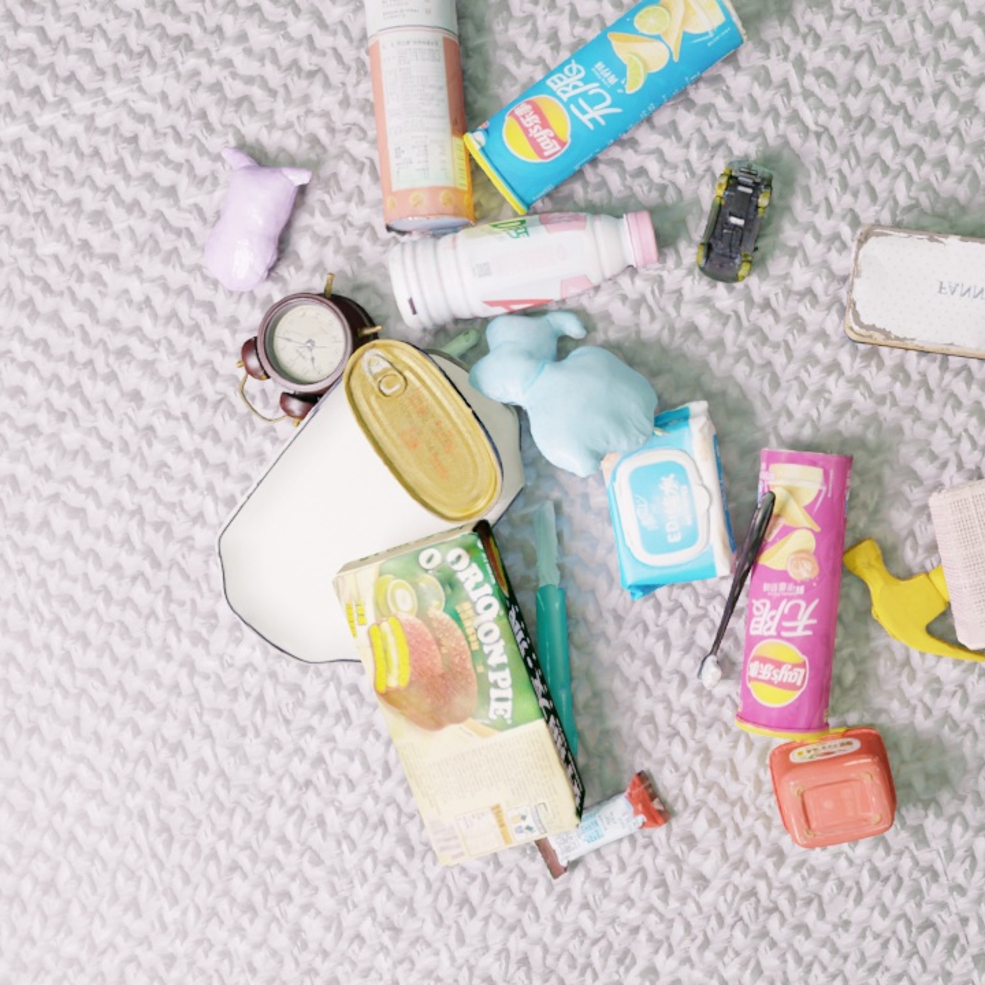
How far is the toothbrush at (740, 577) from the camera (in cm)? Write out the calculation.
Edge pixels: (770, 489), (706, 687)
Actual size across the view ≈ 15.4 cm
Size in the image = √((770 − 706)² + (687 − 489)²) = 208 px
Focal length ≈ 1260 px
Distance from the camera = focal length × actual size ÷ size in the image = 1260 × 15.4 ÷ 208 = 93.3 cm
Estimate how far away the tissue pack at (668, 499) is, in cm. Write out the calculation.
Edge pixels: (662, 411), (693, 582)
Actual size across the view ≈ 13.1 cm
Size in the image = √((693 − 662)² + (582 − 411)²) = 174 px
Distance from the camera = focal length × actual size ÷ size in the image = 1260 × 13.1 ÷ 174 = 94.9 cm
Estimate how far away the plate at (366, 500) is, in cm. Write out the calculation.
Edge pixels: (467, 371), (266, 640)
Actual size across the view ≈ 25.9 cm
Size in the image = √((467 − 266)² + (640 − 371)²) = 336 px
Distance from the camera = focal length × actual size ÷ size in the image = 1260 × 25.9 ÷ 336 = 97.1 cm
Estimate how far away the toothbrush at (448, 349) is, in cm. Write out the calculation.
Edge pixels: (292, 423), (479, 333)
Actual size across the view ≈ 16.2 cm
Size in the image = √((479 − 292)² + (423 − 333)²) = 208 px
Distance from the camera = focal length × actual size ÷ size in the image = 1260 × 16.2 ÷ 208 = 98.1 cm
